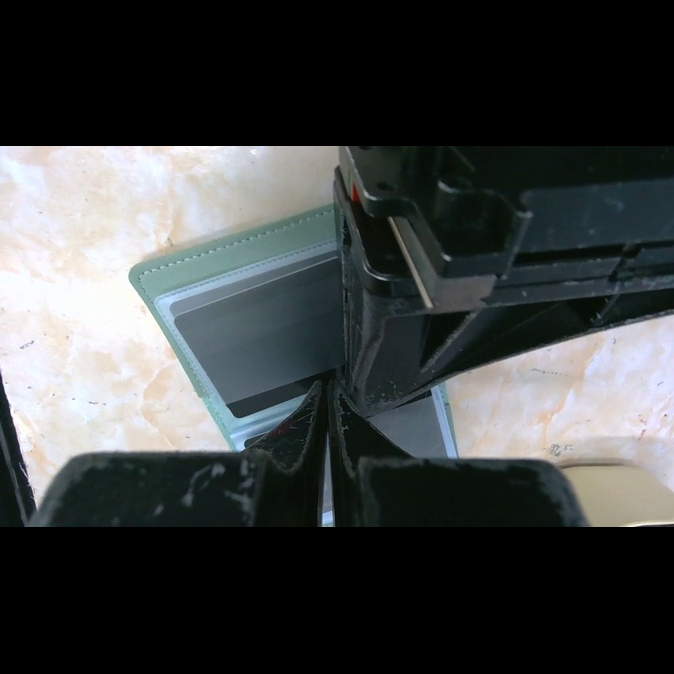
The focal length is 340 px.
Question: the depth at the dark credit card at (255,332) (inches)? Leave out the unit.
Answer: 5.2

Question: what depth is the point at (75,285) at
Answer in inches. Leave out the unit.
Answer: 4.8

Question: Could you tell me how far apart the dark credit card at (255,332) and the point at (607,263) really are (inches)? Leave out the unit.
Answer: 4.3

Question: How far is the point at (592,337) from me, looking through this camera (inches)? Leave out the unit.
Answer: 6.5

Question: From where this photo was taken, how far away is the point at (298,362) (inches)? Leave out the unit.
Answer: 5.6

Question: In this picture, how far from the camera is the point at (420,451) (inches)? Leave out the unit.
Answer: 6.5

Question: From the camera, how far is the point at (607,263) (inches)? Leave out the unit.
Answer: 2.5

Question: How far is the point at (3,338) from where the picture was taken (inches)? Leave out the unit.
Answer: 5.0

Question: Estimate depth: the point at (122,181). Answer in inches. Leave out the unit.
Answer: 4.4

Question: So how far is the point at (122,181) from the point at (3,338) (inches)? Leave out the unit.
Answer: 3.0

